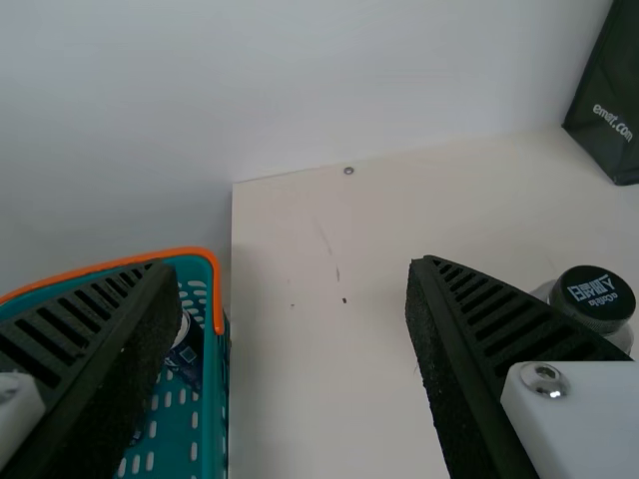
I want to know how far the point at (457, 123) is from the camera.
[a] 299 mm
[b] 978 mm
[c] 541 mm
c
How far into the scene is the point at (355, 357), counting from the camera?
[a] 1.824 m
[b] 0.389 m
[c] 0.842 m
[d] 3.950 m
b
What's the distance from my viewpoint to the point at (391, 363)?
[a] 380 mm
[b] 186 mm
a
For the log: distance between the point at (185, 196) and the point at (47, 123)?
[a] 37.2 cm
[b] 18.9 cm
b
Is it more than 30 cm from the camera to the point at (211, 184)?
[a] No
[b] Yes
b
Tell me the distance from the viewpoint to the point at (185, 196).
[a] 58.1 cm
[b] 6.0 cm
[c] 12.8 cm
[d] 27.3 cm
a
